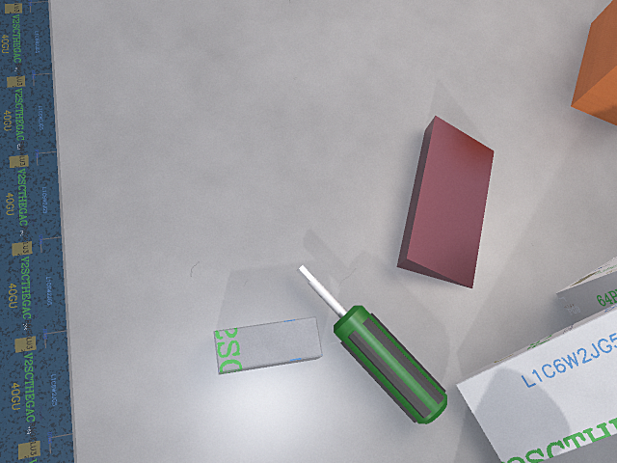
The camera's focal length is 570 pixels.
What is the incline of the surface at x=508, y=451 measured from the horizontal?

43°

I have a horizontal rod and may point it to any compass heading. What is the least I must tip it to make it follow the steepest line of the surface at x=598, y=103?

90°

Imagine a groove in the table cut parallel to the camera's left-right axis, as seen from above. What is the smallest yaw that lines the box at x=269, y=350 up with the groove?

9°

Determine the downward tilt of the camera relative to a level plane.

70°

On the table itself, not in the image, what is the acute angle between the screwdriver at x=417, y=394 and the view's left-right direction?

46°

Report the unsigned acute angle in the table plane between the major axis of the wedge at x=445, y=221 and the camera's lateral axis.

76°

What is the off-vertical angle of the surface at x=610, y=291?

0°

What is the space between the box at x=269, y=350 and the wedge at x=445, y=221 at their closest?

6.4 cm

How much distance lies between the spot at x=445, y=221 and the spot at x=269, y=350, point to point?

13.7 cm

